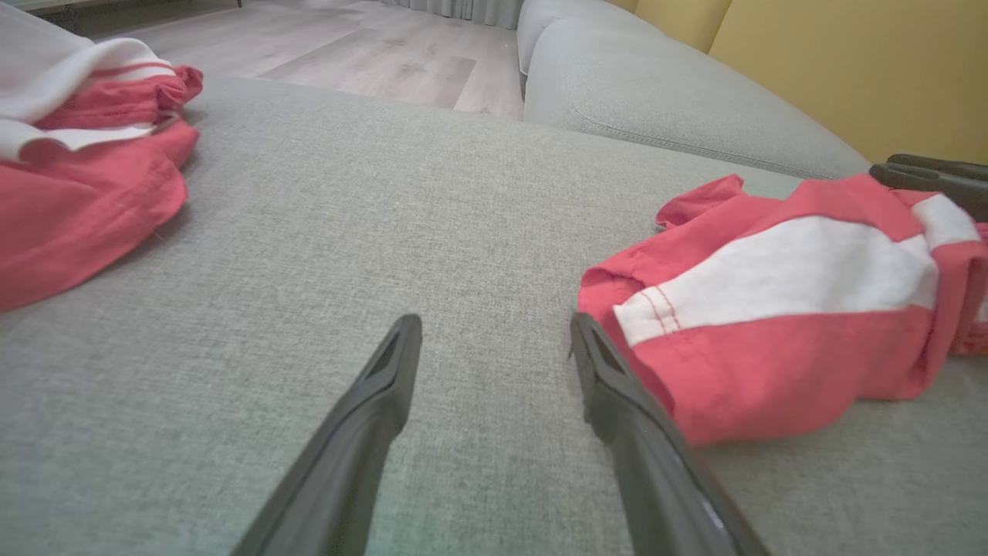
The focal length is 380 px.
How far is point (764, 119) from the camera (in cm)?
58.4
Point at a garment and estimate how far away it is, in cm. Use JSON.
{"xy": [790, 307], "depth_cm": 12.0}
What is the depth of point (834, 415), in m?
0.12
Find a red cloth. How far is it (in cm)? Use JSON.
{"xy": [90, 198], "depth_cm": 13.6}
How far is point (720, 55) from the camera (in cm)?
124.8
